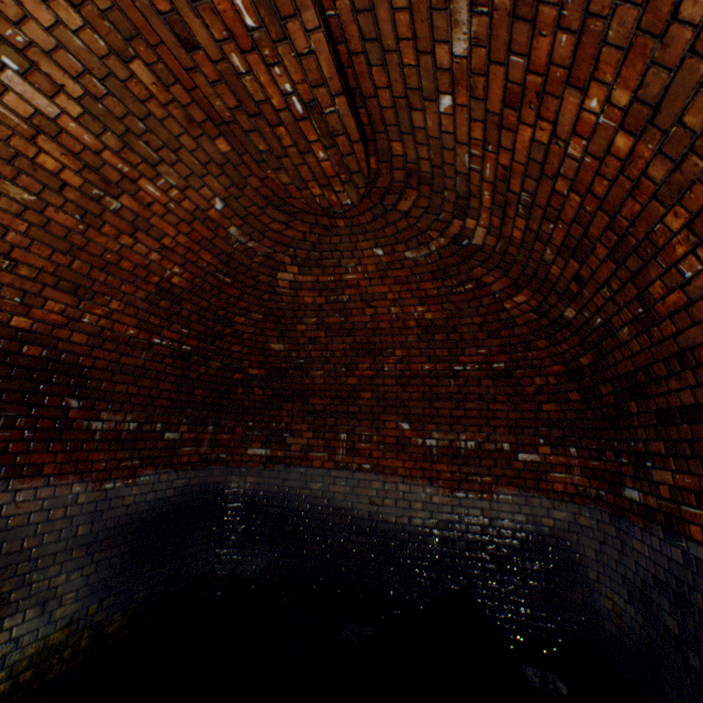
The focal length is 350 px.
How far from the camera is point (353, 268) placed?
387 cm

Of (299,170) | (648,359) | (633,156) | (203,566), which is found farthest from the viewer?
(203,566)

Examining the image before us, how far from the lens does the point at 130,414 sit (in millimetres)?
3582

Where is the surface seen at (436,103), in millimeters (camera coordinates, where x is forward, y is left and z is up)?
(1998, -484, 1408)

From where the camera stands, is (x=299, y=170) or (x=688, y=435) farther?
(x=299, y=170)

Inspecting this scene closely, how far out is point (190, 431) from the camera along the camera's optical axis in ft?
14.4

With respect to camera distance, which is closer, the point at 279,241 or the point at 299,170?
the point at 299,170

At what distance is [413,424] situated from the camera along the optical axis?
4.38m

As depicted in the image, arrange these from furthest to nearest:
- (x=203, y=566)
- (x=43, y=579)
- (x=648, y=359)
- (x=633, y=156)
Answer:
(x=203, y=566)
(x=43, y=579)
(x=648, y=359)
(x=633, y=156)

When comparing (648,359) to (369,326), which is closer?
(648,359)

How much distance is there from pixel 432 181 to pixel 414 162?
218mm

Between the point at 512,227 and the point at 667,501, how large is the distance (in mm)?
2093

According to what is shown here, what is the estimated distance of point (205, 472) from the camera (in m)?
4.62

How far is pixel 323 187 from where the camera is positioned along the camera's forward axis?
279cm

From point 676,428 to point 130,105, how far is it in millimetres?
3796

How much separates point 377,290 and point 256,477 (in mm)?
3054

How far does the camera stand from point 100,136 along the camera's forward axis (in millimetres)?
2219

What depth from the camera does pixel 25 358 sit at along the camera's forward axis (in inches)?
106

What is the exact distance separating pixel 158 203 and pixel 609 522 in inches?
185

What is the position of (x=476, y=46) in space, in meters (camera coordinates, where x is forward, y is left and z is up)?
(1.60, -0.57, 1.39)

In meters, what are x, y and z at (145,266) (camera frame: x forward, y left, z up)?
(3.11, 1.82, 0.75)

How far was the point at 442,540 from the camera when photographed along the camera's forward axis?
13.3 feet

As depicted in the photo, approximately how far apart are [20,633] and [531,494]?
186 inches
